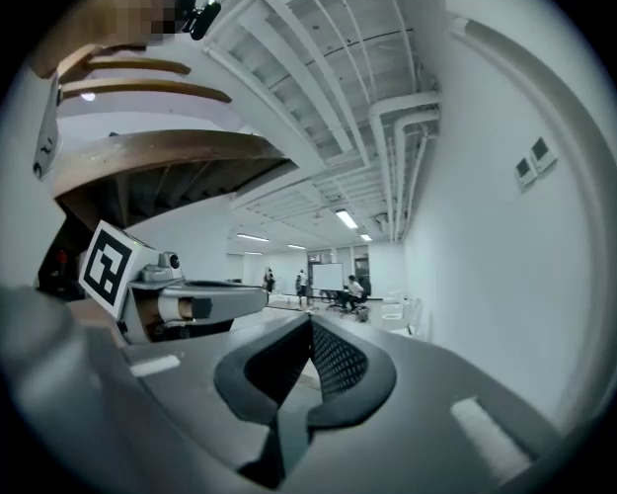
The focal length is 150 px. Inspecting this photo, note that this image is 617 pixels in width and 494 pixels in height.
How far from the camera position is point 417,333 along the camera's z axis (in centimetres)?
157.8

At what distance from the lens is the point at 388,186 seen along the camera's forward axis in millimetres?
1537

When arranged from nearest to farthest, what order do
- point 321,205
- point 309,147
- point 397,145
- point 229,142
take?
point 229,142 < point 397,145 < point 309,147 < point 321,205

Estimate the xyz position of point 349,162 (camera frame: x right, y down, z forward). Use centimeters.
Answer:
(43.3, -88.6, 139.9)

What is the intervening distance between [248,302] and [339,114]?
1.33m

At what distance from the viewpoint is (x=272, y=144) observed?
1.12 meters

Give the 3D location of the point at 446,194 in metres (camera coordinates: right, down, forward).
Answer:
(1.106, -0.419, 0.888)

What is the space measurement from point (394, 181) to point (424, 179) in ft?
1.22

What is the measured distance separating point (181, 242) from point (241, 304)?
6.201 ft

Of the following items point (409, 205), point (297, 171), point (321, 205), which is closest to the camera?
point (297, 171)

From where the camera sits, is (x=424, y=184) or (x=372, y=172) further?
(x=372, y=172)

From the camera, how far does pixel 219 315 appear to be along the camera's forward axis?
0.11 meters

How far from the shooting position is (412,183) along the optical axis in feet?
4.62

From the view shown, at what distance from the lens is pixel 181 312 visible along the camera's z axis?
0.09 metres

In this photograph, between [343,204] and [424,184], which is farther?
[343,204]

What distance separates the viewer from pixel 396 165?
122.0 centimetres

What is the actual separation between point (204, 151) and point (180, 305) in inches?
35.34

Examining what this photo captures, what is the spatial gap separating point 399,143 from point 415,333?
2223mm

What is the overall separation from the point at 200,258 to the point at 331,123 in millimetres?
1962

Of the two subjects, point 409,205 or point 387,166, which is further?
point 409,205

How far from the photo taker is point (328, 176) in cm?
154.5

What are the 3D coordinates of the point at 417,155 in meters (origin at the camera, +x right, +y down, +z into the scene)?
(0.982, -0.826, 1.032)

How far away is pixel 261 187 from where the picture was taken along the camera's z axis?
1.79 m
